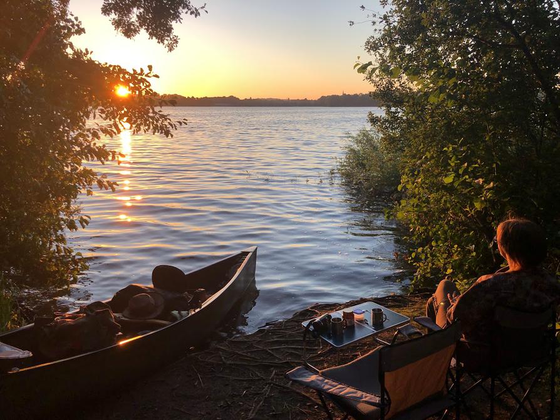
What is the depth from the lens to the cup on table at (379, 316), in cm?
568.4
